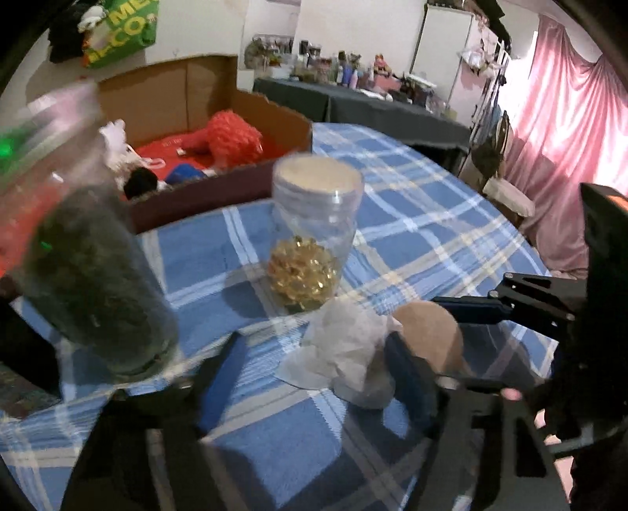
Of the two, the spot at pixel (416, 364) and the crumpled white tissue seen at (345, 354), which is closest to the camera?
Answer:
The spot at pixel (416, 364) is in front.
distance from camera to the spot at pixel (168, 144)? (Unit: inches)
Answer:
Approximately 11.1 in.
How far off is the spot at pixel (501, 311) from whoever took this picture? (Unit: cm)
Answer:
It's about 12.0 cm away.
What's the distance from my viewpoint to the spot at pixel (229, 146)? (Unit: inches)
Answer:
The camera is 8.3 in from the spot at pixel (229, 146).
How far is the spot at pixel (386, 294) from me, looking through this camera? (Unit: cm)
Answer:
Estimated at 15.5 cm.
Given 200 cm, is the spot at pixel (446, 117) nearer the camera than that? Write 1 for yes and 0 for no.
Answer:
1
